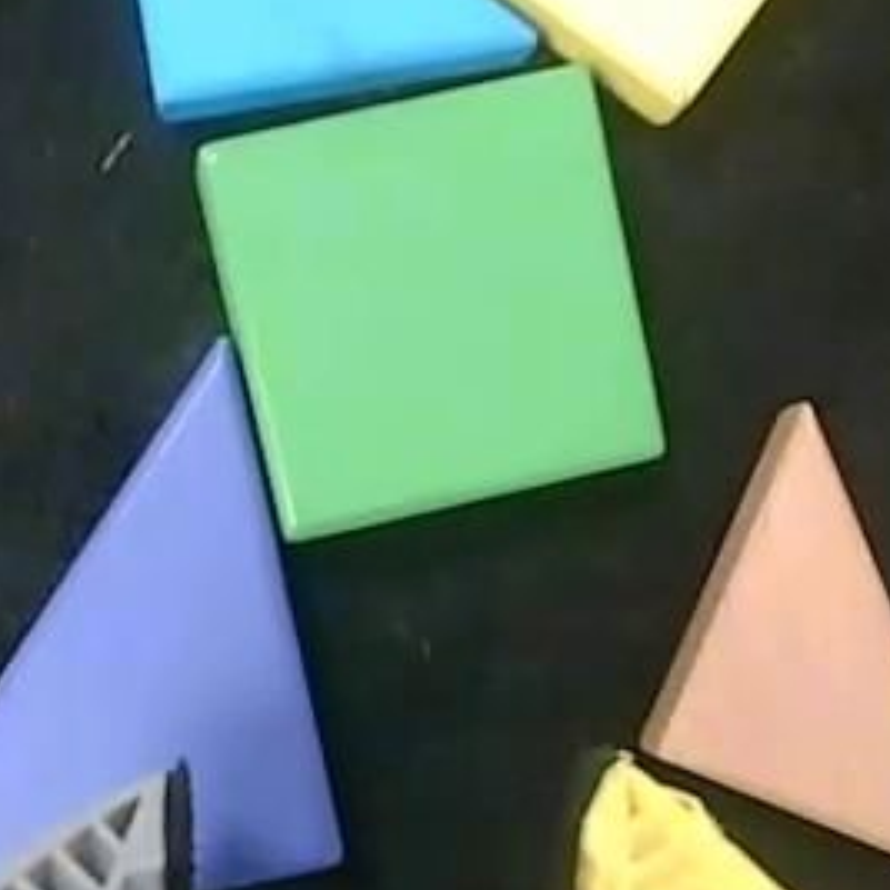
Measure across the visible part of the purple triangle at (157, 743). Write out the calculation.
Physical span ≈ 3.4 cm
Edges: (14, 651), (339, 860)
Span in the image = √((339 - 14)² + (860 - 651)²) = 386 px
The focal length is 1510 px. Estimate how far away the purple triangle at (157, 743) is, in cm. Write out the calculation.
Distance from the camera = focal length × physical span / span in the image = 1510 × 3.4 / 386 = 13.3 cm
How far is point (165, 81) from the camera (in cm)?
13.4
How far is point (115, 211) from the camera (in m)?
0.141
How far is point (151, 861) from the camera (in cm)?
11.3
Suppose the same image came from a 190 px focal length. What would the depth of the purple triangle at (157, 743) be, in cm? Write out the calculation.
Distance from the camera = focal length × physical span / span in the image = 190 × 3.4 / 386 = 1.7 cm
